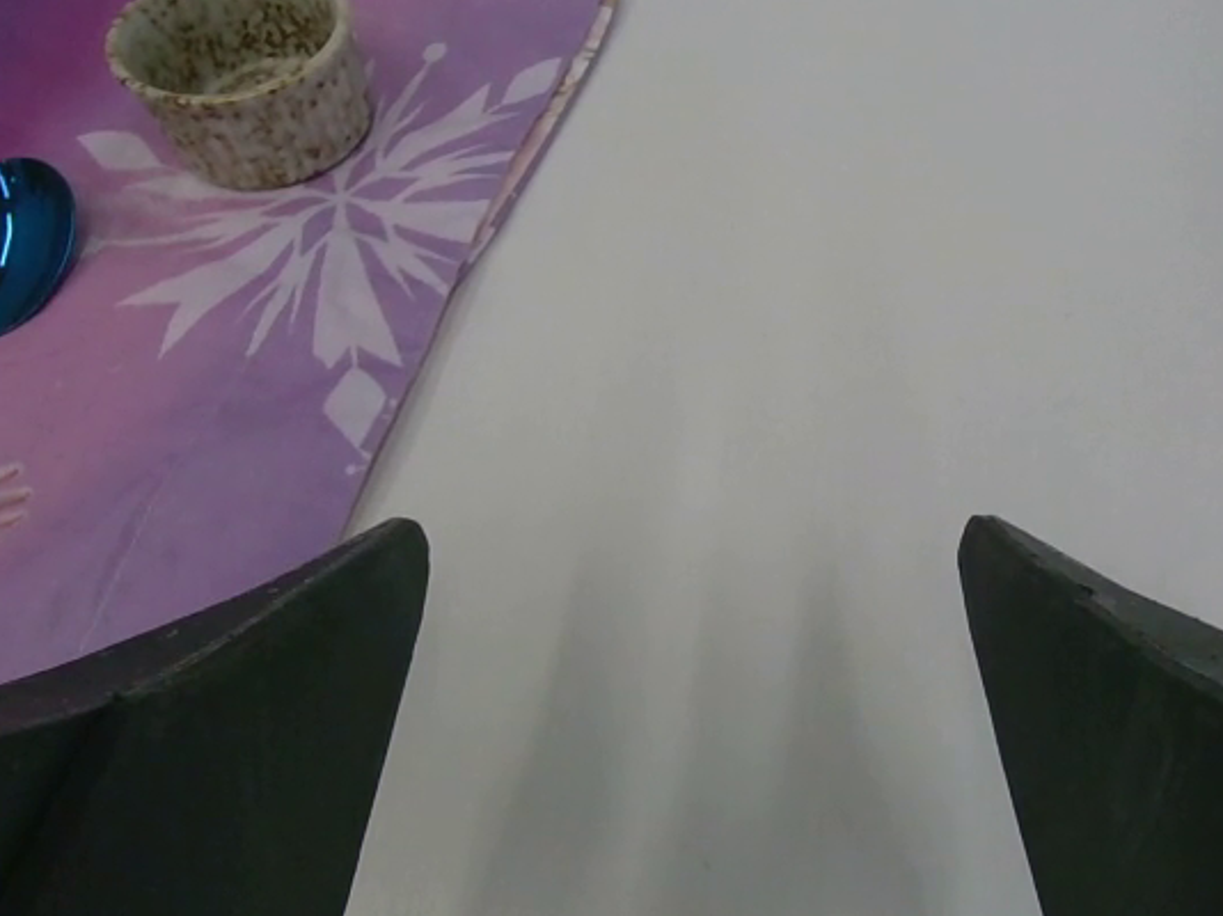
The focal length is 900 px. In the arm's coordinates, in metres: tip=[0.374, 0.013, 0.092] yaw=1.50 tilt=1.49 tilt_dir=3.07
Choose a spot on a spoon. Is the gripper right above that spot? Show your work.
Spoon: pixel (12, 243)
Where the gripper would land: (689, 692)
Gap right in the picture ≈ -0.197 m
Gap up in the picture ≈ 0.117 m
Picture right, in the arm's axes = (cos(yaw), sin(yaw)) = (cos(1.50), sin(1.50)) = (0.071, 0.997)
Picture up, in the arm's axes = (-sin(yaw), cos(yaw)) = (-0.997, 0.071)
Move = gap right × picture right + gap up × picture up = -0.197 × (0.071, 0.997) + 0.117 × (-0.997, 0.071) = (-0.131, -0.188) m
Target = tip + move = (0.374, 0.013) + (-0.131, -0.188) = (0.243, -0.175) m
Length of the move = √((-0.131)² + (-0.188)²) = 0.229 m
Lined up (within 0.02 m)? 0.229 ≥ 0.02, so no
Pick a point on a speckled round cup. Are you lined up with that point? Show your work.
Speckled round cup: pixel (239, 69)
Where the gripper would land: (689, 692)
Gap right in the picture ≈ -0.160 m
Gap up in the picture ≈ 0.206 m
Picture right, in the arm's axes = (cos(yaw), sin(yaw)) = (cos(1.50), sin(1.50)) = (0.071, 0.997)
Picture up, in the arm's axes = (-sin(yaw), cos(yaw)) = (-0.997, 0.071)
Move = gap right × picture right + gap up × picture up = -0.160 × (0.071, 0.997) + 0.206 × (-0.997, 0.071) = (-0.217, -0.145) m
Target = tip + move = (0.374, 0.013) + (-0.217, -0.145) = (0.157, -0.132) m
Length of the move = √((-0.217)² + (-0.145)²) = 0.261 m
Lined up (within 0.02 m)? 0.261 ≥ 0.02, so no
